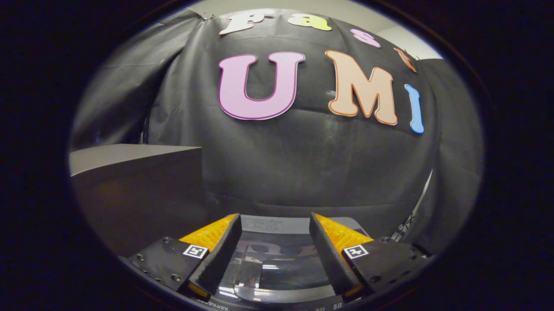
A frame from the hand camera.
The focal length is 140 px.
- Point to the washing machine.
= Washing machine not visible.
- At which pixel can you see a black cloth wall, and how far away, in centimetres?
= (303,164), 44.2 centimeters
